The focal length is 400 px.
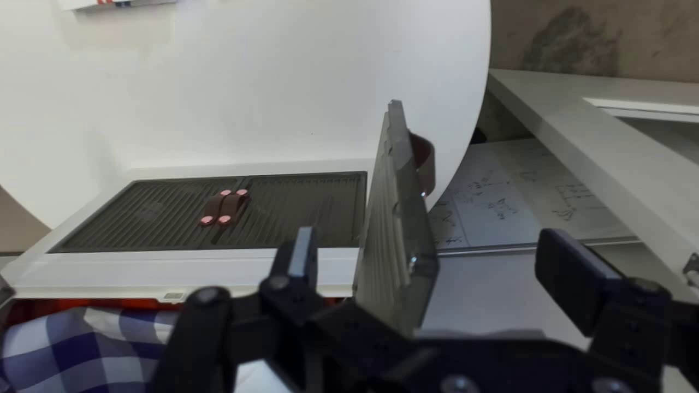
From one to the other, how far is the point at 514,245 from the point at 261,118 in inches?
25.18

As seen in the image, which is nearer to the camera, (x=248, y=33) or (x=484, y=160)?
(x=248, y=33)

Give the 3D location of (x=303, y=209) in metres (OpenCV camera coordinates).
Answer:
(-0.064, 0.017, 0.559)

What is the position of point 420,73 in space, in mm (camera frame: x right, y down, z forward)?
(109, -191, 615)

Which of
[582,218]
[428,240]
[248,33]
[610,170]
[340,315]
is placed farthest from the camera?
[582,218]

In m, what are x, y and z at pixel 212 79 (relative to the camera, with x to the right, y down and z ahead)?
(-0.222, -0.190, 0.646)

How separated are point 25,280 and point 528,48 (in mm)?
1497

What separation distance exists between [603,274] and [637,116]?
49.42 inches

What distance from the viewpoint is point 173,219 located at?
1.867 feet

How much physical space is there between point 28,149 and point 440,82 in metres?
0.748

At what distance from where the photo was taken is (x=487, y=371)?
86mm

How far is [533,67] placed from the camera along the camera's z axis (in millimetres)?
1429

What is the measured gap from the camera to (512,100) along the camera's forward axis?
1106 mm

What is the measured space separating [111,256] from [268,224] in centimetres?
19.4

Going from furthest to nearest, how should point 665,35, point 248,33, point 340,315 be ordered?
point 665,35 > point 248,33 > point 340,315

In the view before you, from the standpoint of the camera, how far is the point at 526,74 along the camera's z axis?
1371 millimetres

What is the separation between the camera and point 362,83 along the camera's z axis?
2.066 feet

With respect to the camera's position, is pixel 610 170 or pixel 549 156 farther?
pixel 549 156

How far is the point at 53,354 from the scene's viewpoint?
466 millimetres

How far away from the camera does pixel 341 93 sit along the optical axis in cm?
64.1

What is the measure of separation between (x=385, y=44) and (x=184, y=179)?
403 millimetres

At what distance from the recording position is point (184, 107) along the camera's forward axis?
0.676 m

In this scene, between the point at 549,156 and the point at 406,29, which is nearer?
the point at 406,29
